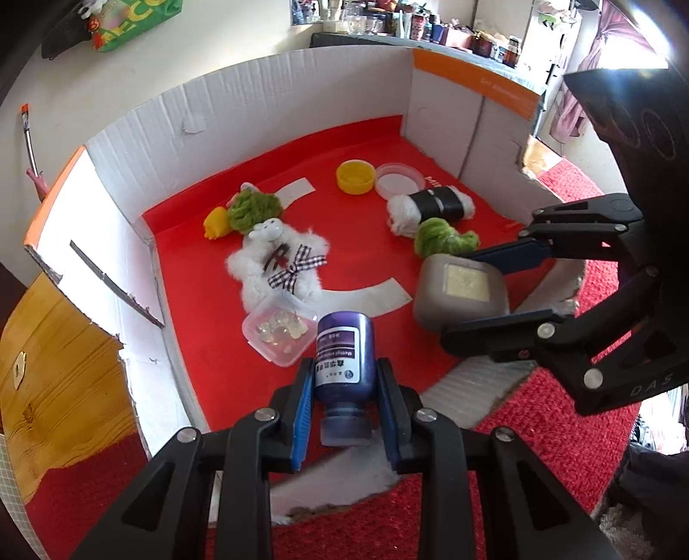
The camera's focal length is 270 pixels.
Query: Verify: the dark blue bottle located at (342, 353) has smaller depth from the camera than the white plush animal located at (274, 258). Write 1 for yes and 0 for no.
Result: 1
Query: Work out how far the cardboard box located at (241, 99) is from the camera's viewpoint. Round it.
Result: Approx. 14 cm.
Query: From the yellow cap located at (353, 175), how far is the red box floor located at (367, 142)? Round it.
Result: Approx. 6 cm.
